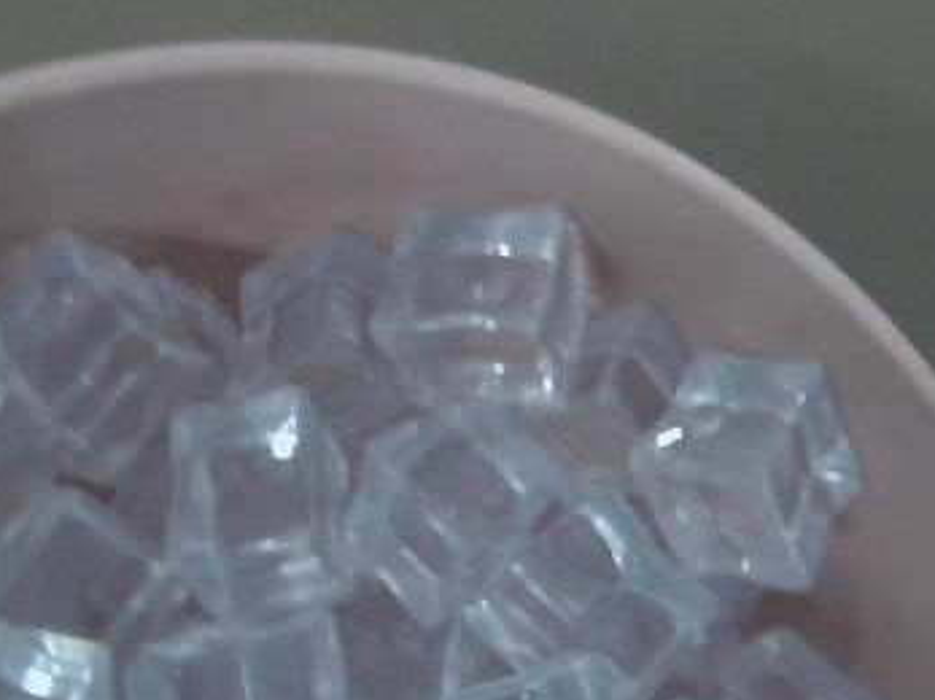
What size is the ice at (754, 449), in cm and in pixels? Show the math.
True size ~ 3.3 cm
Edges: (698, 570), (798, 358)
Apparent size = sqrt((798 - 698)**2 + (570 - 358)**2) = 234 px
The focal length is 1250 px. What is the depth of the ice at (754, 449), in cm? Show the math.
Distance from the camera = focal length * true size / apparent size = 1250 * 3.3 / 234 = 17.6 cm
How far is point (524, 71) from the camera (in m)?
0.266
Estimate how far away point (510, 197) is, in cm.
17.7
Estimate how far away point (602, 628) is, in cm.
17.8
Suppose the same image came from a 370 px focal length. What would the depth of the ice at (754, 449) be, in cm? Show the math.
Distance from the camera = focal length * true size / apparent size = 370 * 3.3 / 234 = 5.2 cm
